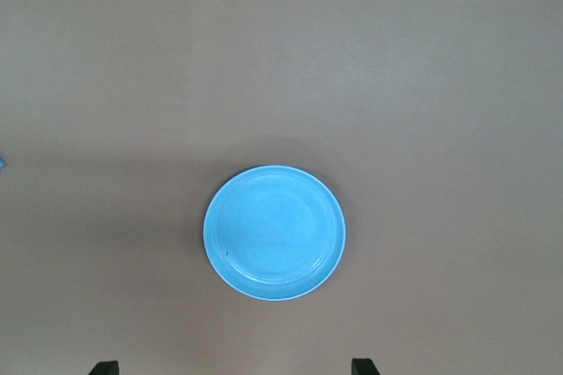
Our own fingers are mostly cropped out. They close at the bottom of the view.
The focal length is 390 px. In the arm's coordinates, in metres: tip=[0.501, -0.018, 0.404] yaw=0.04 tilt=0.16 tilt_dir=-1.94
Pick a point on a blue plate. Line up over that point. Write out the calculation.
Blue plate: pixel (273, 232)
Going straight down, the gripper lands at: (268, 191)
Gap right in the image ≈ 0.008 m
Gap up in the image ≈ -0.059 m
Image right, in the arm's axes = (cos(yaw), sin(yaw)) = (cos(0.04), sin(0.04)) = (0.999, 0.040)
Image up, in the arm's axes = (-sin(yaw), cos(yaw)) = (-0.040, 0.999)
Move = gap right × image right + gap up × image up = 0.008 × (0.999, 0.040) + (-0.059) × (-0.040, 0.999) = (0.010, -0.059) m
New position = tip + move = (0.501, -0.018) + (0.010, -0.059) = (0.511, -0.077) m
Distance to move = √(0.010² + (-0.059)²) = 0.060 m
Lined up before moving (within 0.02 m)? 0.060 ≥ 0.02, so no
